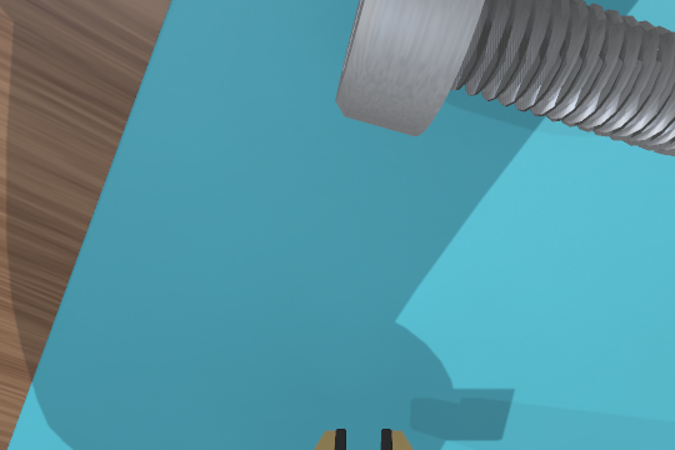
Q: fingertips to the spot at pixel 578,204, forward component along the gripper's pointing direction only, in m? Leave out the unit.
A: 0.013
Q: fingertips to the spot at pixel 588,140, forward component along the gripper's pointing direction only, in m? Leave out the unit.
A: 0.013
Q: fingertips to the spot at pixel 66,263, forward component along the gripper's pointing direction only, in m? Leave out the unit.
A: 0.013
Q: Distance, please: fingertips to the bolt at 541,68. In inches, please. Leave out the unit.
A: 3.7
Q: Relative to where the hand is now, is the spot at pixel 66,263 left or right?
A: left
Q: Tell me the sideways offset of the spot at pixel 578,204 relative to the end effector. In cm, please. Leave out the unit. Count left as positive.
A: -4.3
